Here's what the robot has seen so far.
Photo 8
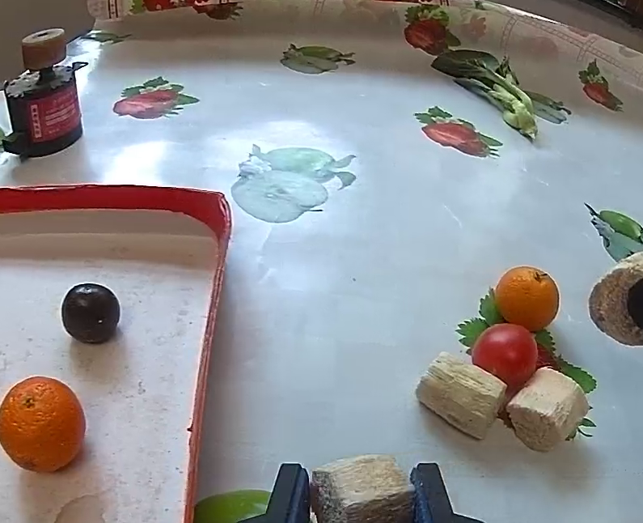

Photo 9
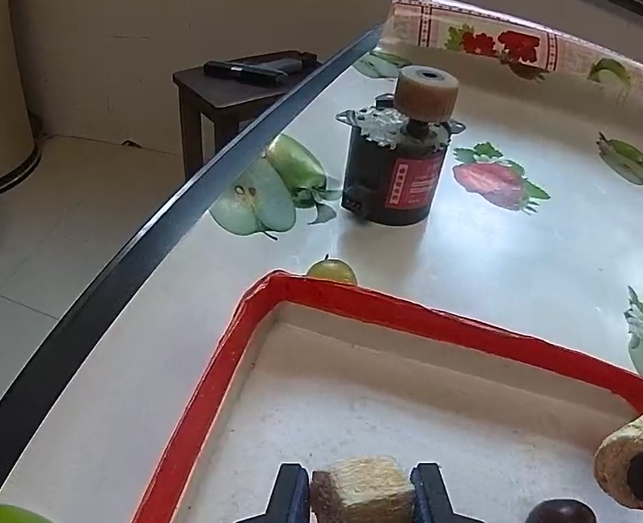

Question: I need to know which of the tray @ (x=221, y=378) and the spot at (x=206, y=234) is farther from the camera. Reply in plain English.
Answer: Farther: the spot at (x=206, y=234)

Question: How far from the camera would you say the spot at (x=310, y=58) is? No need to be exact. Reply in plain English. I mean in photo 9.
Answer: About 1239 millimeters from the camera.

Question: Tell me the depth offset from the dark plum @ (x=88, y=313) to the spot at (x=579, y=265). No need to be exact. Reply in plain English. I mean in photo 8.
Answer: 107 millimeters, approximately.

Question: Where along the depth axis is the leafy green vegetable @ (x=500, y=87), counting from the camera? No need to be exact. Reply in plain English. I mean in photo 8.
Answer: The leafy green vegetable @ (x=500, y=87) sits about 495 millimeters away.

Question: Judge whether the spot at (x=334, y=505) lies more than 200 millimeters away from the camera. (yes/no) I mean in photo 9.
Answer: no

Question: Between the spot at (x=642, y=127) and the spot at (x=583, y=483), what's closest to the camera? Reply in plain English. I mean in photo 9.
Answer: The spot at (x=583, y=483), it seems.

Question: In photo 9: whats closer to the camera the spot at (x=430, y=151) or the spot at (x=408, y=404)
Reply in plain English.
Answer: The spot at (x=408, y=404) is the nearer one.

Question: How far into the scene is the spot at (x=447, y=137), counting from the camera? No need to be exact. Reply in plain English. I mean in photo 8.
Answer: Around 416 millimeters.

